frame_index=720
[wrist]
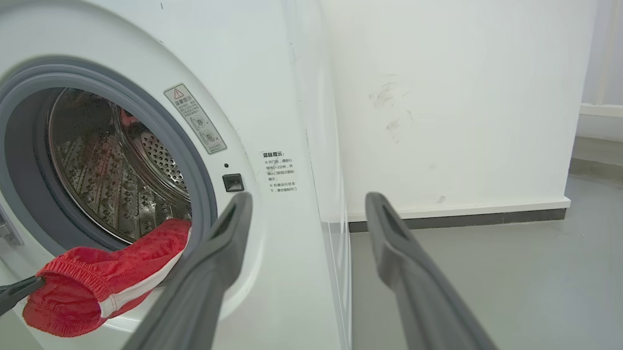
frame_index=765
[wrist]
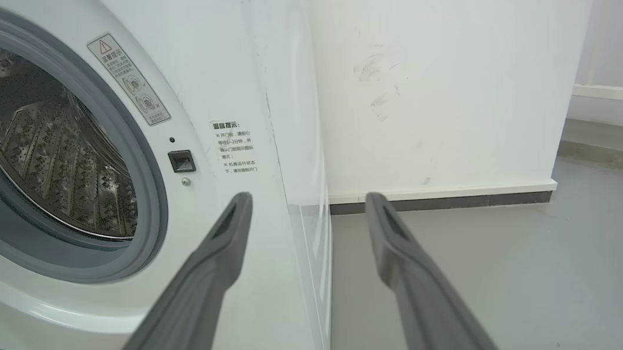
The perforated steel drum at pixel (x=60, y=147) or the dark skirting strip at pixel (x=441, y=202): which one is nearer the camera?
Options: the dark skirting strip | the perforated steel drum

the perforated steel drum

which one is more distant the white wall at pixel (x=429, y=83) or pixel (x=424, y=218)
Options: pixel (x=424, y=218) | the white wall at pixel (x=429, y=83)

pixel (x=424, y=218)

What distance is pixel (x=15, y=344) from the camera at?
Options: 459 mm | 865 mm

459 mm

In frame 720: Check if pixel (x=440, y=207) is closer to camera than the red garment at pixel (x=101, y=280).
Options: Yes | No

No

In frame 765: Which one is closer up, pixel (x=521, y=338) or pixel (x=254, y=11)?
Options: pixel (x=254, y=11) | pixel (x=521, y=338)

pixel (x=254, y=11)

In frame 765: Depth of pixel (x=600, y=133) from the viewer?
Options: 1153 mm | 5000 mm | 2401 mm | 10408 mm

1153 mm

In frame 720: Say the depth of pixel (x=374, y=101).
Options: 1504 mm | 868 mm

868 mm

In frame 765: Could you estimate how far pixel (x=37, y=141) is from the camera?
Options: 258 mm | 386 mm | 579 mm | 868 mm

579 mm

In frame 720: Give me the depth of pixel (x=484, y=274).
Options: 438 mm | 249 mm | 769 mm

769 mm

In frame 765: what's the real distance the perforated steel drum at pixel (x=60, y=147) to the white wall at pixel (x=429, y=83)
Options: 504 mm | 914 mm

914 mm

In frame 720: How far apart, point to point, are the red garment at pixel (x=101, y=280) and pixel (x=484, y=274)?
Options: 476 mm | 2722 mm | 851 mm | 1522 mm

851 mm

